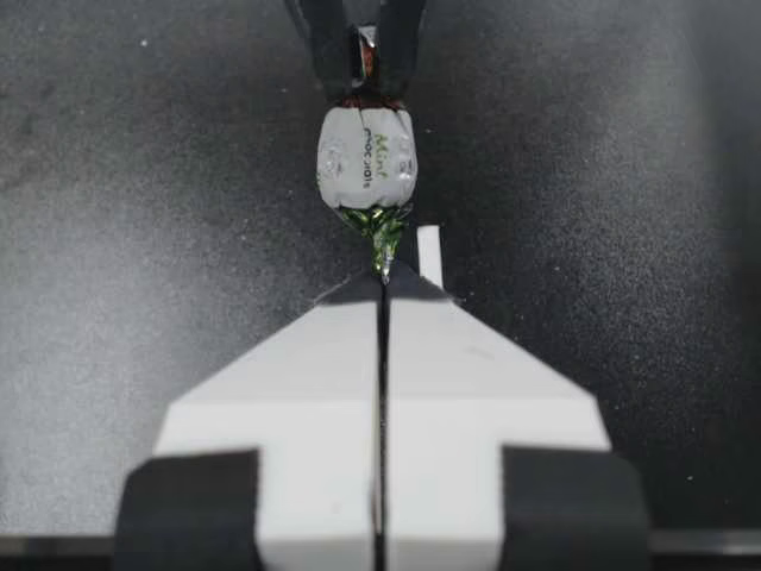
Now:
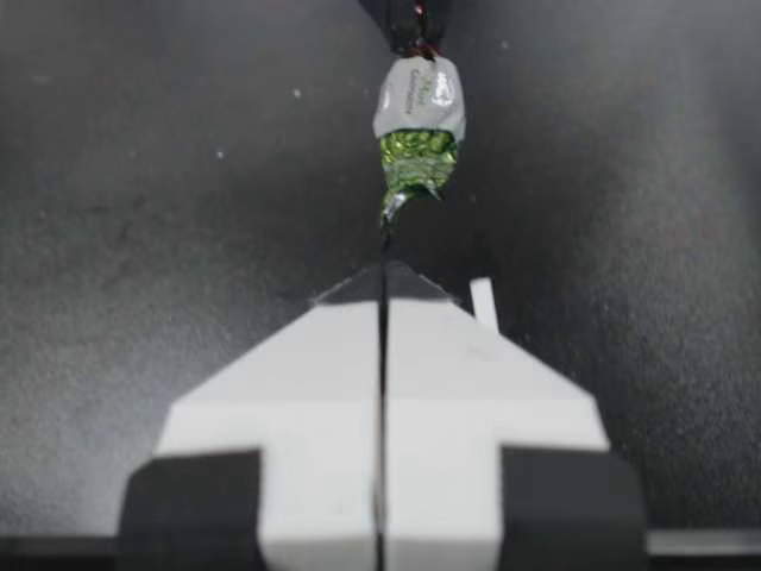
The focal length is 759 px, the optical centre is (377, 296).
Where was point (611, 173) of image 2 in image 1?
[579, 117]
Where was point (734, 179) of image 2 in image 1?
[705, 139]
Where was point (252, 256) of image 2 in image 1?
[177, 170]
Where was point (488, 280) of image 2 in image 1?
[436, 229]
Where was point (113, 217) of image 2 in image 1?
[15, 105]
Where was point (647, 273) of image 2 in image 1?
[604, 235]
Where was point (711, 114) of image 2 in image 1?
[691, 63]
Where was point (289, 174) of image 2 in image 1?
[224, 77]
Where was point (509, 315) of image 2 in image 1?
[454, 267]
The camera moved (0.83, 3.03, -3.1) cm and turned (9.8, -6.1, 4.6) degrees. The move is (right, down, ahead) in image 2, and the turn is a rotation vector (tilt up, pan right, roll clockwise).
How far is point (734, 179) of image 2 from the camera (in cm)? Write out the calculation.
Match in image 1: (705, 139)
Lens distortion: small
Corrected for the turn = (705, 139) rotated by (-9.8, 6.1, -4.6) degrees = (787, 237)
Disparity in y = 237 - 179 = 58 px
Pixels from centre = 237 - 296 = -59 px
Depth = (focal length × move down - pixels from centre × move ahead) / disparity = (759 × 3.03 - (-59) × (-3.1)) / 58 = (2299.77 - 182.9) / 58 = 2116.87 / 58 = 36.5 cm
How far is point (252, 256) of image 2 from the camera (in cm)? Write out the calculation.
Match in image 1: (177, 170)
Lens distortion: small
Corrected for the turn = (177, 170) rotated by (-9.8, 6.1, -4.6) degrees = (259, 315)
Disparity in y = 315 - 256 = 59 px
Pixels from centre = 315 - 296 = 19 px
Depth = (focal length × move down - pixels from centre × move ahead) / disparity = (759 × 3.03 - 19 × (-3.1)) / 59 = (2299.77 - (-58.9)) / 59 = 2358.67 / 59 = 40.0 cm
